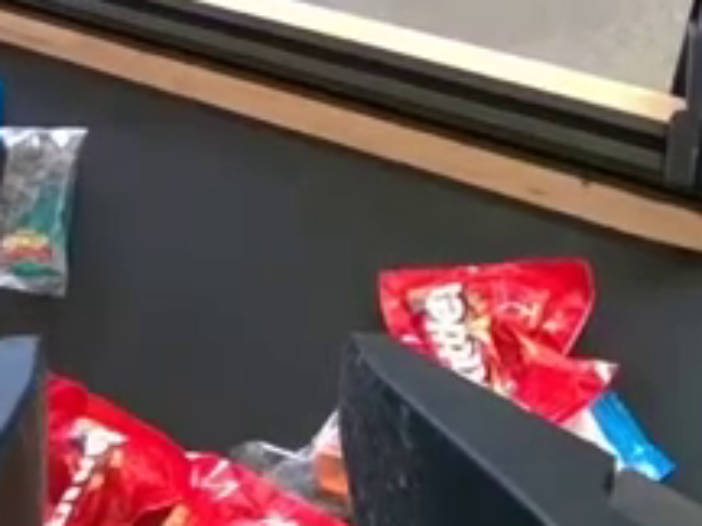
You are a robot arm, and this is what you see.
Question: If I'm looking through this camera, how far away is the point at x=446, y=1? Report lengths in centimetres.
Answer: 151.7 cm

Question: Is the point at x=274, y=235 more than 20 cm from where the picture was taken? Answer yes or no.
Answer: yes

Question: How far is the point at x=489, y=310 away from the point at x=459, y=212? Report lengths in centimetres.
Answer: 4.7 cm

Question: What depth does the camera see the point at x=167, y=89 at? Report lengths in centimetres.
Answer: 43.8 cm

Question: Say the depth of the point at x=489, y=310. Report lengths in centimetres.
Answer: 36.8 cm

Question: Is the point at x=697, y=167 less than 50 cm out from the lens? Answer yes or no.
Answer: yes

